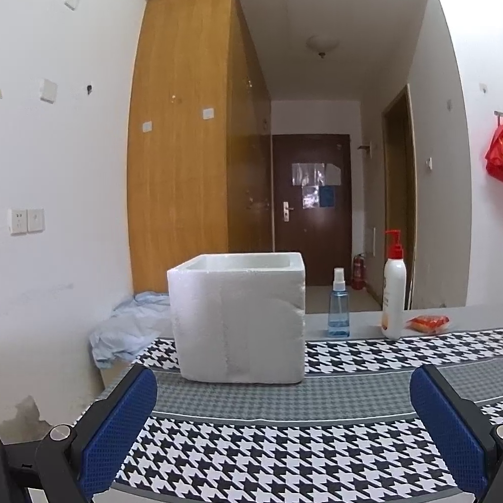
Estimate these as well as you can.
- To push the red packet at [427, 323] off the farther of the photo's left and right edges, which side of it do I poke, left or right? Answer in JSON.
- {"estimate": "right"}
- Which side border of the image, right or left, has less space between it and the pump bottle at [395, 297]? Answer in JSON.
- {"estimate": "right"}
